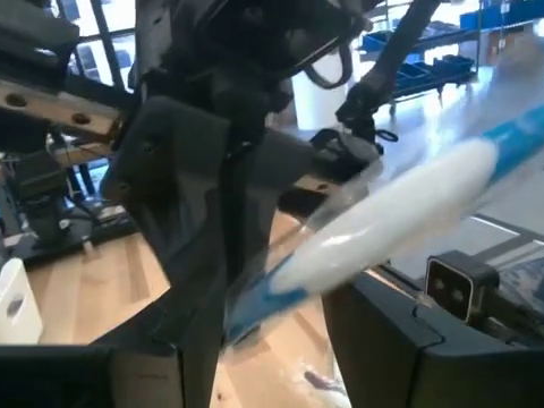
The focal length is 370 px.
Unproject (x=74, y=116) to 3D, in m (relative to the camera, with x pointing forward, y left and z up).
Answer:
(0.125, 0.070, 0.031)

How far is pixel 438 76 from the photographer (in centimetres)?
440.7

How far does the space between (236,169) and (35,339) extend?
36.3 cm

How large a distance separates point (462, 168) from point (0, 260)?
0.557 metres

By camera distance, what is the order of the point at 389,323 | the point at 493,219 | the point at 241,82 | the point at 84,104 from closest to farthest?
1. the point at 389,323
2. the point at 84,104
3. the point at 241,82
4. the point at 493,219

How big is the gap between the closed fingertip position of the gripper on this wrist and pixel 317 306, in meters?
0.269

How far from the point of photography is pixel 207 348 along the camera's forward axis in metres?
0.075

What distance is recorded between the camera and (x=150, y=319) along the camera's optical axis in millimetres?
64

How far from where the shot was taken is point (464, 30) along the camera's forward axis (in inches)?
176.78

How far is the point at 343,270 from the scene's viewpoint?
8.0cm

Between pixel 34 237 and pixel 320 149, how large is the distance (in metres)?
0.582

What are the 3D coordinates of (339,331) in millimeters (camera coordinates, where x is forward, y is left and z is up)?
(92, -17, -32)

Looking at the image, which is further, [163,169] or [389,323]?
[163,169]

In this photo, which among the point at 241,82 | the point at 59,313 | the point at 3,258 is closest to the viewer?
the point at 241,82

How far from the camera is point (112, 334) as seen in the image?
59mm

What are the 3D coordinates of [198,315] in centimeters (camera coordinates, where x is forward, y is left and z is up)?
(6.7, 1.4, -2.1)

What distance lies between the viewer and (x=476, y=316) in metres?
0.296

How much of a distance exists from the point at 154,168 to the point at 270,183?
4.5 cm

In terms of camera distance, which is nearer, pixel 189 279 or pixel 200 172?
pixel 189 279

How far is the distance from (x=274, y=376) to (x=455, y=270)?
166mm

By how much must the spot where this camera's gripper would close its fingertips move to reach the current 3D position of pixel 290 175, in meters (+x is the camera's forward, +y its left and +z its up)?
(0.042, -0.005, 0.032)

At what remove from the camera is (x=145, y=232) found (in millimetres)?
140

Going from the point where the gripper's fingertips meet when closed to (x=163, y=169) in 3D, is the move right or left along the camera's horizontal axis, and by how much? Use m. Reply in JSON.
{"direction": "left", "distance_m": 0.042}

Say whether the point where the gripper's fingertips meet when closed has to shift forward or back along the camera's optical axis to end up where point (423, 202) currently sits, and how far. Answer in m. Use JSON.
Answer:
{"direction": "back", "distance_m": 0.036}

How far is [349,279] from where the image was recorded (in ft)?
0.285

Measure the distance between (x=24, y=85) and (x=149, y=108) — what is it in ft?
0.131

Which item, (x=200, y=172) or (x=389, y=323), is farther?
(x=200, y=172)
